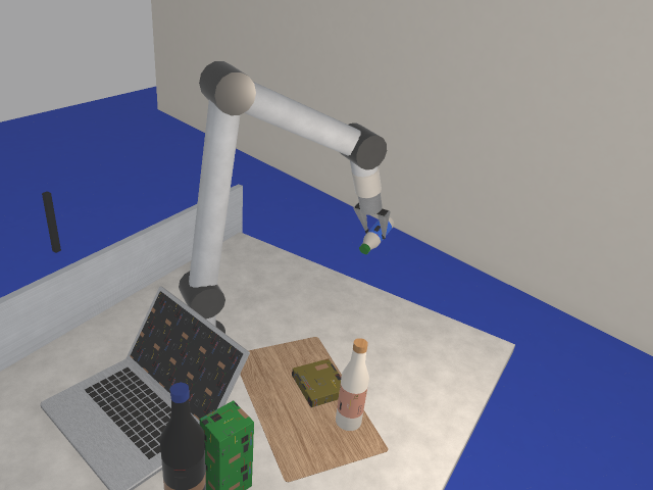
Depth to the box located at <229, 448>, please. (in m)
about 0.99 m

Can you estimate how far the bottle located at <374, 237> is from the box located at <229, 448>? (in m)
about 0.76 m

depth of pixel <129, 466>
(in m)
about 1.10 m

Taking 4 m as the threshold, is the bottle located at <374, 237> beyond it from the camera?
no

